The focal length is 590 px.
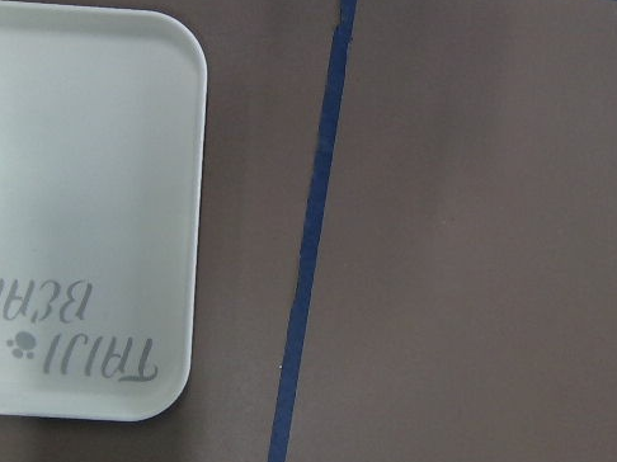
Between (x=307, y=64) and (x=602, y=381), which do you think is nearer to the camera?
(x=307, y=64)

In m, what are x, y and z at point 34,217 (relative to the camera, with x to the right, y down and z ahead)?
(-0.153, -0.007, 0.326)

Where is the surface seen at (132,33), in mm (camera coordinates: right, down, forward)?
(-97, -109, 318)

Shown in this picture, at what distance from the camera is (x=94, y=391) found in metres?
0.335

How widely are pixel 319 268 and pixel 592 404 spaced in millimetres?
182

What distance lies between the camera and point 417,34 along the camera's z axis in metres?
0.329

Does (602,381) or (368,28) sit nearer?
(368,28)

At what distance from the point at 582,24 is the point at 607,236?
12.4 centimetres

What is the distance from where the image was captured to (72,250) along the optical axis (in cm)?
32.9

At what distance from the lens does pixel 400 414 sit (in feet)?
1.140

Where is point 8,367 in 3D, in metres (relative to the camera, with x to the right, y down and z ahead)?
(-0.169, 0.077, 0.332)

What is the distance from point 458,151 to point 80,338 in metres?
0.240

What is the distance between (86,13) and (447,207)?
228mm

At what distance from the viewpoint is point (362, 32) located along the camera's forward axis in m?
0.328

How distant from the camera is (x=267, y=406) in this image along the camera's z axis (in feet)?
1.125

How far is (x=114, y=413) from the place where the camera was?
1.090 ft

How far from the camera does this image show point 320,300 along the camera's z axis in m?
0.339

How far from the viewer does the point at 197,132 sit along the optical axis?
1.063 feet

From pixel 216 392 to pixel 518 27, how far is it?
0.272 metres

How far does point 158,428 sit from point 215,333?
6.4 cm
